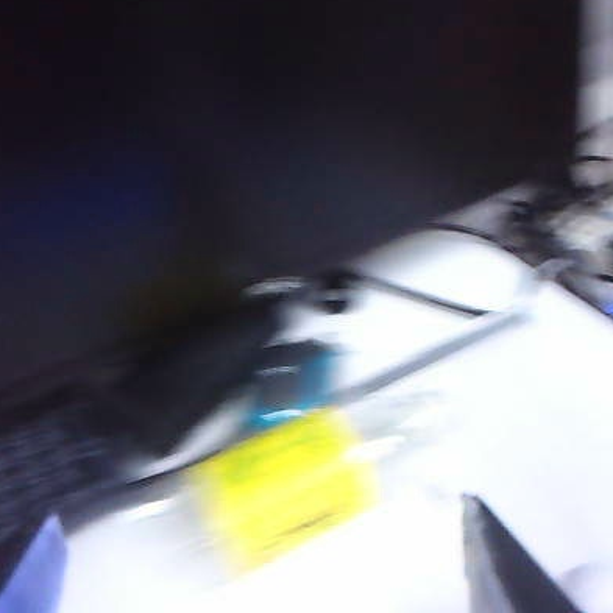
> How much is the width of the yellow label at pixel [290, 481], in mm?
Maybe 83 mm.
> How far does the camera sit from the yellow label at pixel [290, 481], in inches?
Somewhere near 15.0 in.
